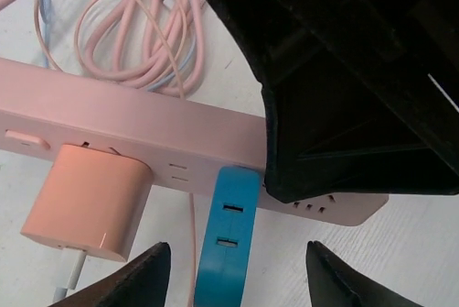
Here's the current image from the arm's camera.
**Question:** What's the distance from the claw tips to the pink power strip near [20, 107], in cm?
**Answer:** about 10.7 cm

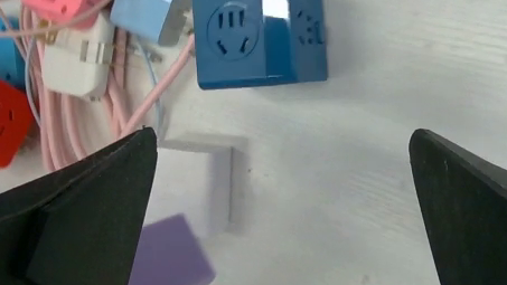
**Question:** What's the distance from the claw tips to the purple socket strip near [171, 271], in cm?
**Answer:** about 7.0 cm

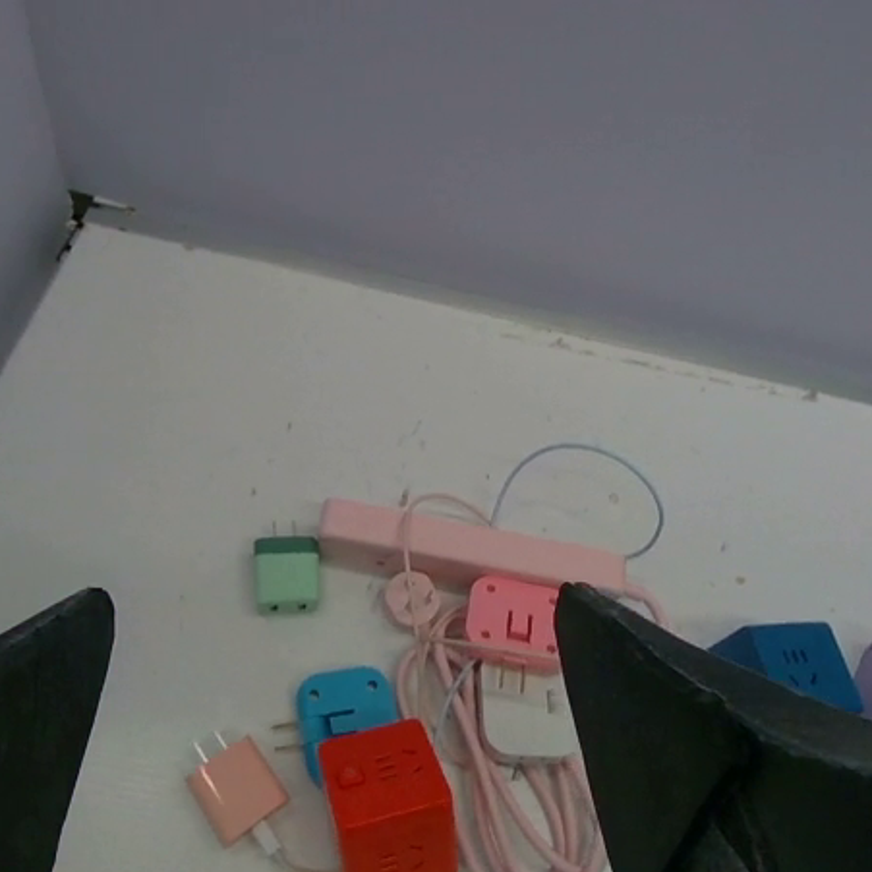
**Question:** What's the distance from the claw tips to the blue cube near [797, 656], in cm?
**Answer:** about 42.0 cm

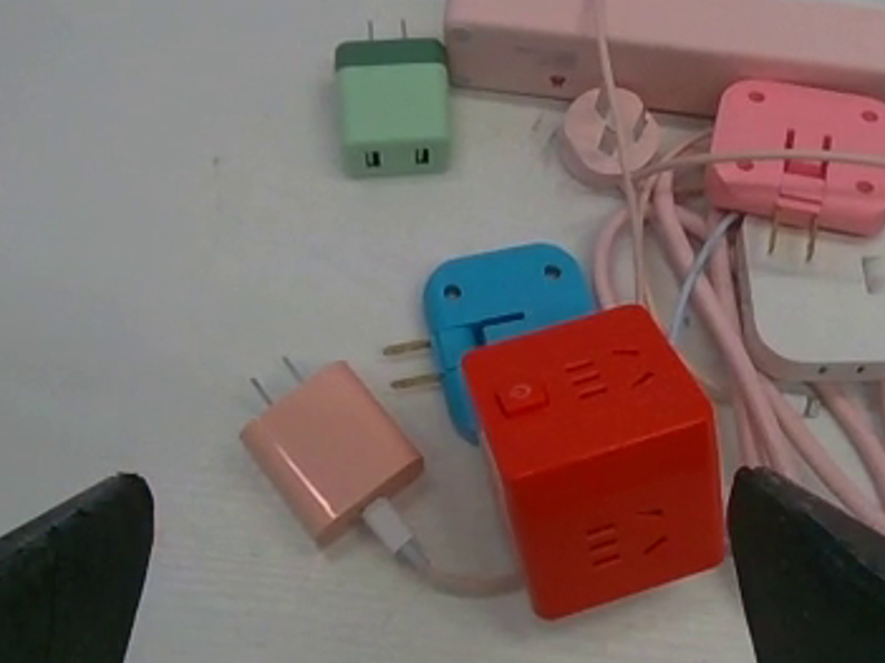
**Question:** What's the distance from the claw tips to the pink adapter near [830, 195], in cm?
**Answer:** about 22.4 cm

